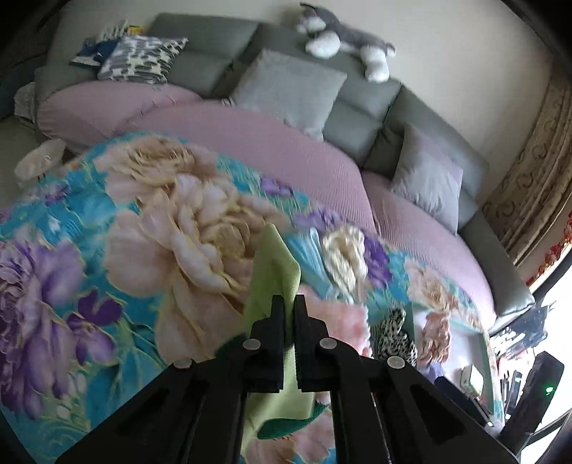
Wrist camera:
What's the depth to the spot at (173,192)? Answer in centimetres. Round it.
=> 27 cm
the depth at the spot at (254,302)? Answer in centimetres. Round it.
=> 16 cm
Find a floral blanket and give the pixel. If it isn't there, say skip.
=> (107,250)
